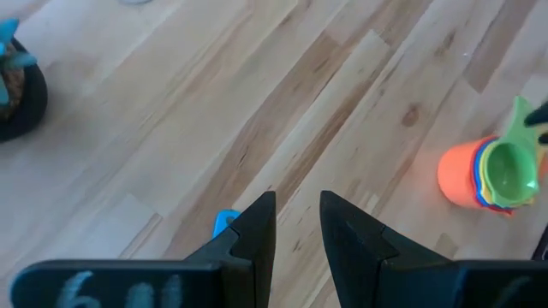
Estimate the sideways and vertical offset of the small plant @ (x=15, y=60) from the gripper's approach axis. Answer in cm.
19 centimeters left / 5 centimeters up.
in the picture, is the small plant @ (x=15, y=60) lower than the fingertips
No.
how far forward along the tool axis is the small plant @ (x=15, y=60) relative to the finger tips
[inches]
4 inches.
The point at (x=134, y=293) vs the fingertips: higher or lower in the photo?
Lower.
